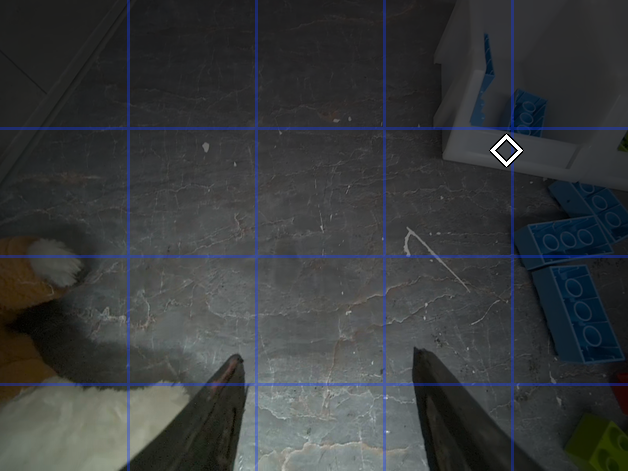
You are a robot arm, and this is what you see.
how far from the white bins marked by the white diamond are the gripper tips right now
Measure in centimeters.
approx 22.5 cm
